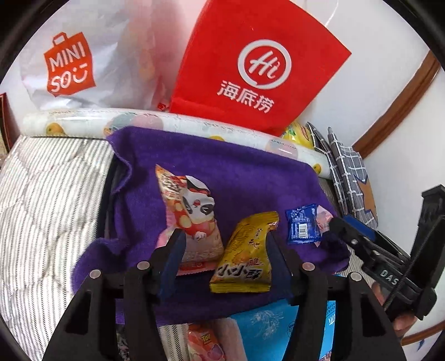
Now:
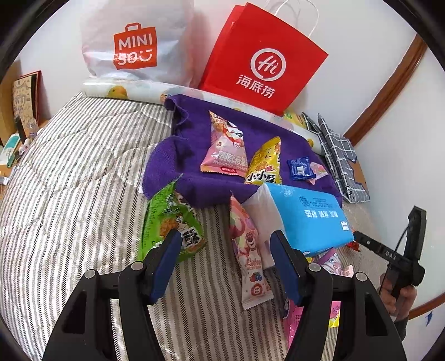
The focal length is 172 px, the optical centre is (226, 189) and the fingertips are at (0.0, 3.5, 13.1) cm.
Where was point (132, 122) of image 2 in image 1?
[68, 180]
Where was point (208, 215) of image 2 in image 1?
[163, 331]
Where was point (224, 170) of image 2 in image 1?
[184, 270]
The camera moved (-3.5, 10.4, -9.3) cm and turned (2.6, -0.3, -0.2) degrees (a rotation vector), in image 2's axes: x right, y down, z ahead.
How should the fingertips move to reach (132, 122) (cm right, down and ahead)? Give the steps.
In image 1: (68, 180)
Lens distortion: too large to triangulate
Estimated depth: about 23.4 cm
Right of the camera: about -15.2 cm
Down from the camera: about -10.9 cm
Offset = (right, down, depth) - fingertips = (-15.2, -10.9, 23.4) - (0.0, 3.5, 13.1) = (-15.2, -14.4, 10.3) cm
Between the fingers? no
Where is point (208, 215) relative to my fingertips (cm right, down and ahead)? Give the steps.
In image 1: (163, 331)
Lens distortion: too large to triangulate
Estimated depth: about 19.3 cm
Right of the camera = (x - centre x) * depth / focal length = (208 - 226) * 19.3 / 172 = -2.0 cm
Down from the camera = (y - centre y) * depth / focal length = (215 - 189) * 19.3 / 172 = 2.9 cm
Offset = (right, down, depth) - fingertips = (-2.0, 2.9, 19.3) - (0.0, 3.5, 13.1) = (-2.0, -0.6, 6.2) cm
Between the fingers? no
